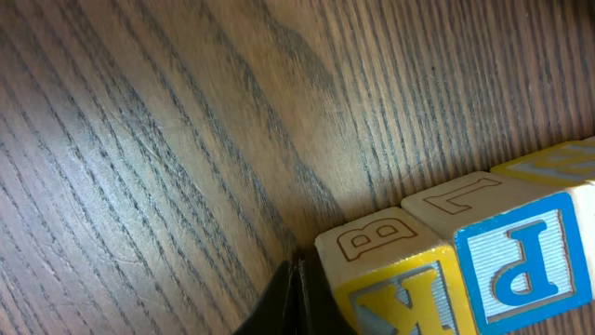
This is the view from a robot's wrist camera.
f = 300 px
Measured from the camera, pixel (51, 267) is 3.8 in away.
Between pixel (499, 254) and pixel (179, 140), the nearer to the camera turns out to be pixel (499, 254).
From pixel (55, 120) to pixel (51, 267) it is 1.9 in.
